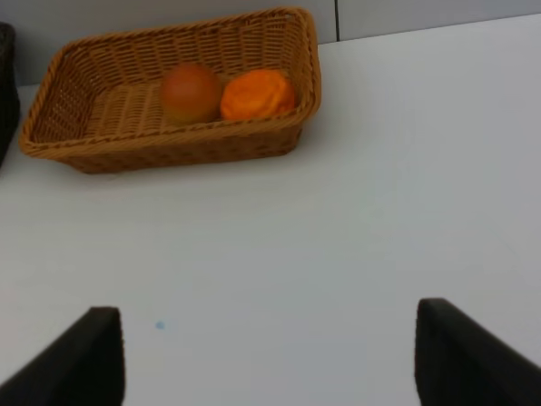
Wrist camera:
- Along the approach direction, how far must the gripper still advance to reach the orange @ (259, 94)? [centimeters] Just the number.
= 41.2
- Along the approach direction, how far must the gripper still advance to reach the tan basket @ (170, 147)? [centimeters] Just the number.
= 39.1
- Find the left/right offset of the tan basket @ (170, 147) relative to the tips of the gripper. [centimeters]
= 7.9 left
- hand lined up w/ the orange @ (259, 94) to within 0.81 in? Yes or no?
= no
